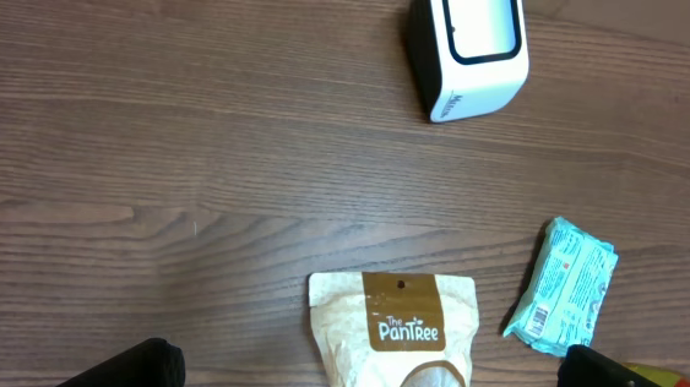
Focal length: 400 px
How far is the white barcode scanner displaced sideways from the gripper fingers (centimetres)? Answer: Right 8.1 cm.
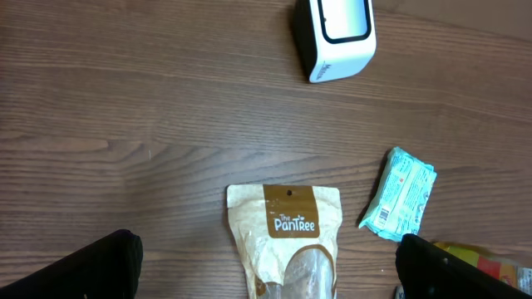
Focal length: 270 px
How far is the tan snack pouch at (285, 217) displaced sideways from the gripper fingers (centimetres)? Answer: Right 2.2 cm.
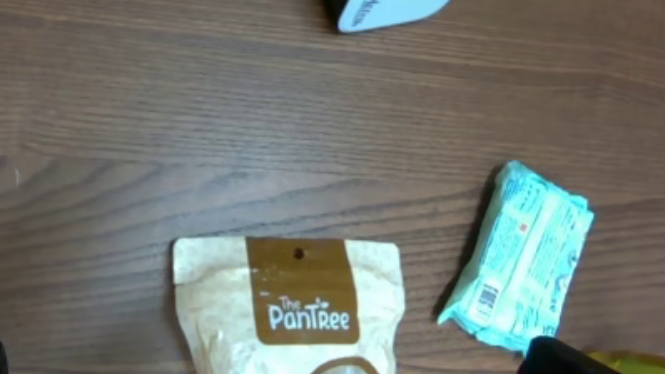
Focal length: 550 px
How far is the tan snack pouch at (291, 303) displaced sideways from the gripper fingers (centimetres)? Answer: Right 2.0 cm.
